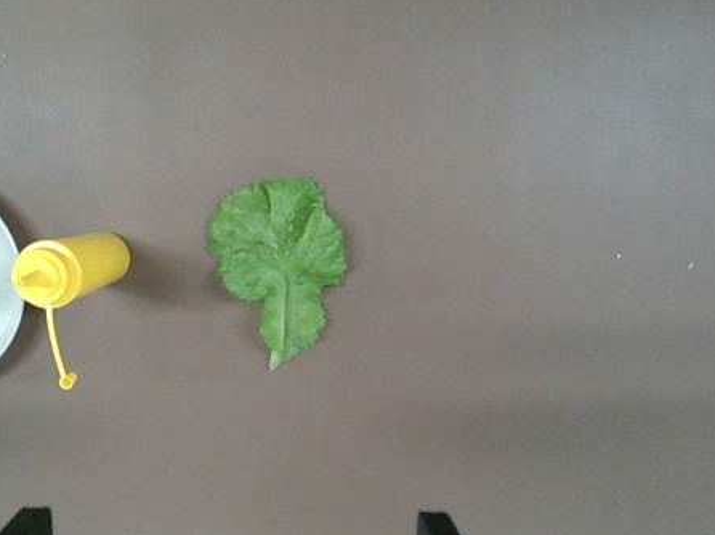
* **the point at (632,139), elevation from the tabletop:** 0.000 m
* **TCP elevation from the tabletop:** 0.406 m
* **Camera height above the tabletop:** 0.557 m
